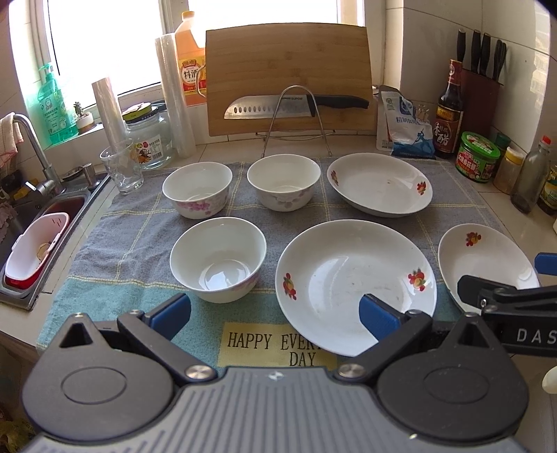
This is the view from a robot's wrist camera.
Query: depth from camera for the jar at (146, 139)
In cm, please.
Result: approx. 49.3 centimetres
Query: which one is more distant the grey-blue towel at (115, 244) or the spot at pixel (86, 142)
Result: the spot at pixel (86, 142)
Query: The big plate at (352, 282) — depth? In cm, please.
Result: approx. 29.1 centimetres
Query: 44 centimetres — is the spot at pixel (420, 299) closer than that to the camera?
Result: yep
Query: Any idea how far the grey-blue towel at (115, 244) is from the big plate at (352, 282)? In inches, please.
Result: approx. 14.5 inches
